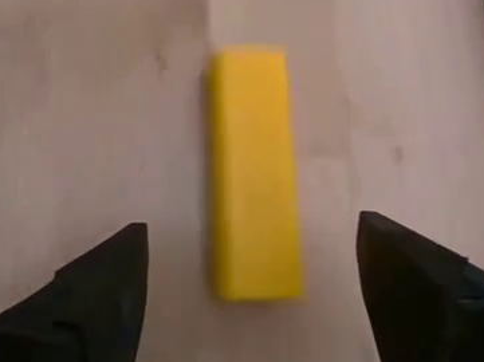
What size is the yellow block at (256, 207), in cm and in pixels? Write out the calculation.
Actual size ≈ 7.6 cm
Opposite edges: (252, 45), (259, 299)
Size in pixels = √((259 - 252)² + (299 - 45)²) = 254 px
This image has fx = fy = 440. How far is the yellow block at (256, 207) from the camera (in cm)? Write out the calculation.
Depth = focal length × actual size / size in pixels = 440 × 7.6 / 254 = 13.2 cm
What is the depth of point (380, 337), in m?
0.09
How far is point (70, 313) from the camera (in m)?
0.06
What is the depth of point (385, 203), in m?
0.15
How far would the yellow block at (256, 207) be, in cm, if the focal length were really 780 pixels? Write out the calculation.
Depth = focal length × actual size / size in pixels = 780 × 7.6 / 254 = 23.3 cm
